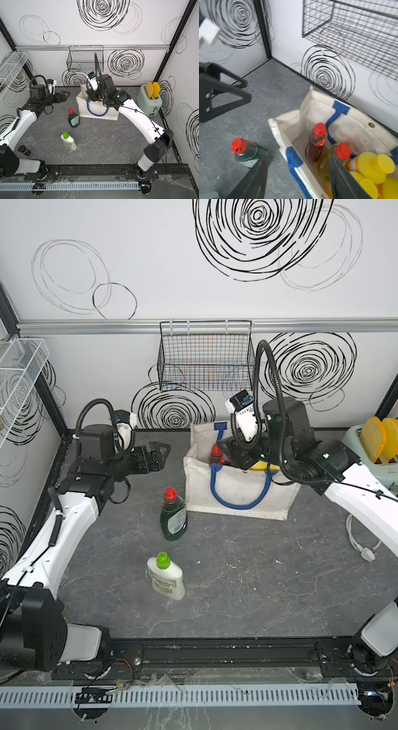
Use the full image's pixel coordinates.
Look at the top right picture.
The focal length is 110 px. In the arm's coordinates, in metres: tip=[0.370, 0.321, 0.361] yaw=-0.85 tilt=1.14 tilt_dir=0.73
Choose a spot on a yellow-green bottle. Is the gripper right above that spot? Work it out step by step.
Yellow-green bottle: at (343, 151)
Where the gripper would land: (297, 178)
Error right in the picture: about 0.095 m
Error up in the picture: about 0.048 m
Picture right, in the arm's axes = (cos(yaw), sin(yaw)) = (cos(-0.85), sin(-0.85)) = (0.660, -0.751)
Picture up, in the arm's axes = (-sin(yaw), cos(yaw)) = (0.751, 0.660)
Move = error right * picture right + error up * picture up = 0.095 * (0.660, -0.751) + 0.048 * (0.751, 0.660) = (0.099, -0.040) m
Goal = tip + move = (0.370, 0.321) + (0.099, -0.040) = (0.469, 0.281) m
Distance to move = sqrt(0.099^2 + (-0.040)^2) = 0.107 m
Lined up (within 0.02 m)? 0.107 >= 0.02, so no
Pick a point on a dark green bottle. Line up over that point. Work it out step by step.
Dark green bottle: at (248, 151)
Where the gripper would land: (297, 178)
Error right in the picture: about -0.120 m
Error up in the picture: about 0.054 m
Picture right, in the arm's axes = (cos(yaw), sin(yaw)) = (cos(-0.85), sin(-0.85)) = (0.660, -0.751)
Picture up, in the arm's axes = (-sin(yaw), cos(yaw)) = (0.751, 0.660)
Move = error right * picture right + error up * picture up = -0.120 * (0.660, -0.751) + 0.054 * (0.751, 0.660) = (-0.039, 0.126) m
Goal = tip + move = (0.370, 0.321) + (-0.039, 0.126) = (0.331, 0.447) m
Distance to move = sqrt((-0.039)^2 + 0.126^2) = 0.132 m
Lined up to begin with (within 0.02 m)? 0.132 >= 0.02, so no
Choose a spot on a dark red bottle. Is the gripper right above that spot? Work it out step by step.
Dark red bottle: at (316, 144)
Where the gripper would land: (297, 178)
Error right in the picture: about 0.048 m
Error up in the picture: about 0.074 m
Picture right, in the arm's axes = (cos(yaw), sin(yaw)) = (cos(-0.85), sin(-0.85)) = (0.660, -0.751)
Picture up, in the arm's axes = (-sin(yaw), cos(yaw)) = (0.751, 0.660)
Move = error right * picture right + error up * picture up = 0.048 * (0.660, -0.751) + 0.074 * (0.751, 0.660) = (0.087, 0.013) m
Goal = tip + move = (0.370, 0.321) + (0.087, 0.013) = (0.457, 0.334) m
Distance to move = sqrt(0.087^2 + 0.013^2) = 0.088 m
Lined up (within 0.02 m)? 0.088 >= 0.02, so no
